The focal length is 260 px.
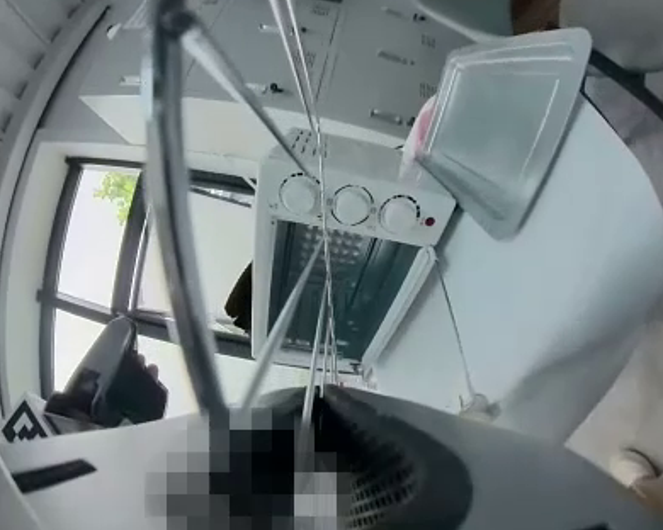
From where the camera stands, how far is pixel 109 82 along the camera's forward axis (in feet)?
1.987

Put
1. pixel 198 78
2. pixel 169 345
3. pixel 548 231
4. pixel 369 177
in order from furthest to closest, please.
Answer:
1. pixel 169 345
2. pixel 198 78
3. pixel 369 177
4. pixel 548 231

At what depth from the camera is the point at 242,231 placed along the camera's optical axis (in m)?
1.596

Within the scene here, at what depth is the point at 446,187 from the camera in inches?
12.66

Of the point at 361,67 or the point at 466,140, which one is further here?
the point at 361,67

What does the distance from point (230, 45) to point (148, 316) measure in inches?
54.08

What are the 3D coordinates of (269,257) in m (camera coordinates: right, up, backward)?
(-0.089, 0.011, -0.359)

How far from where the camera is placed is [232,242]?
5.117ft

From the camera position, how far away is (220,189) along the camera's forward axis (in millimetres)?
1335

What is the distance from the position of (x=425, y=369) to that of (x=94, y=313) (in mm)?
1713

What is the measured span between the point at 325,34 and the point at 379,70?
9.55 inches

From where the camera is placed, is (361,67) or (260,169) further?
(361,67)

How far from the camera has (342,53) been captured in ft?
2.417

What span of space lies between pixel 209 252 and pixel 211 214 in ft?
0.785

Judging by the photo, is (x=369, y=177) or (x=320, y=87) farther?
(x=320, y=87)

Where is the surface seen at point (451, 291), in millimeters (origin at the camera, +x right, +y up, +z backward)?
(158, -35, -321)

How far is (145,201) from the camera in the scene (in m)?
1.254

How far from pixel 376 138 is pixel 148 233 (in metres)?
1.353

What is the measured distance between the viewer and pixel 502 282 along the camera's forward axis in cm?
24.0

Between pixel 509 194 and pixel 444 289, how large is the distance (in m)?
0.148

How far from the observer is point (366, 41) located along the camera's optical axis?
2.476ft

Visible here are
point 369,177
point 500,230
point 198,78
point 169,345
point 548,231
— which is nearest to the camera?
point 548,231

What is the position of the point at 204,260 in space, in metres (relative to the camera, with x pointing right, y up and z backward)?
(-0.779, 0.025, -1.476)
